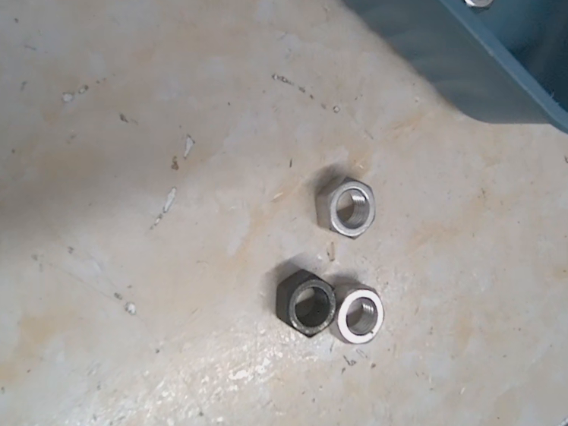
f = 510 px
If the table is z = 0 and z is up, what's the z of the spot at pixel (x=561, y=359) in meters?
About 0.000 m.
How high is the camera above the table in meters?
About 0.205 m.
